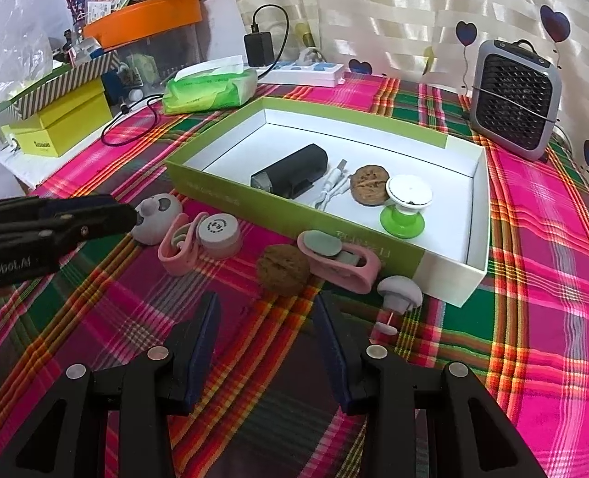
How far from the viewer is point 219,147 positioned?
0.259m

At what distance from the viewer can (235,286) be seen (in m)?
0.167

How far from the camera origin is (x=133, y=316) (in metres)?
0.153

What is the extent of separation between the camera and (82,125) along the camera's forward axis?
0.370 meters

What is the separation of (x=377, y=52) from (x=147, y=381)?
55.4cm

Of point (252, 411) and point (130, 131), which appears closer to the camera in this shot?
point (252, 411)

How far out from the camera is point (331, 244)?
6.23 inches

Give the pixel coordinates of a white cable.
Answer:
(335, 191)

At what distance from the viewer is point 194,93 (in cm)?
35.6

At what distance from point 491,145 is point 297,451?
0.361 m

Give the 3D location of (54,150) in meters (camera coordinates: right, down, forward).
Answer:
(-0.407, -0.151, 0.335)

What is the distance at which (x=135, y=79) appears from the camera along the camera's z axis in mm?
466

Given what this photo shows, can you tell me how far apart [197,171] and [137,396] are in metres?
0.167

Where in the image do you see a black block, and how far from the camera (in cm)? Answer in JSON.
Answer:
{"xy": [293, 171], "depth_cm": 20.2}

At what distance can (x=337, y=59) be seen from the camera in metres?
0.461

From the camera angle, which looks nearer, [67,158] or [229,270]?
[229,270]

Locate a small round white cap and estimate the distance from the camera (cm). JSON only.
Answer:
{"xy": [219, 233], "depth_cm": 17.2}

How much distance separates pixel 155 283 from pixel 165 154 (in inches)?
7.32

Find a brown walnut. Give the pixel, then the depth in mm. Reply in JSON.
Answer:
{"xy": [283, 270], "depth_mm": 149}

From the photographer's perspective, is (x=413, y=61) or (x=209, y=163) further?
(x=413, y=61)

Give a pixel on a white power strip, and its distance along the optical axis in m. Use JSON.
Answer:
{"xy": [302, 74], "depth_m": 0.406}

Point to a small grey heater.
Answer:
(516,106)

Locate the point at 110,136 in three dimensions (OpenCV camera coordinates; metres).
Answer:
(-0.288, -0.163, 0.357)
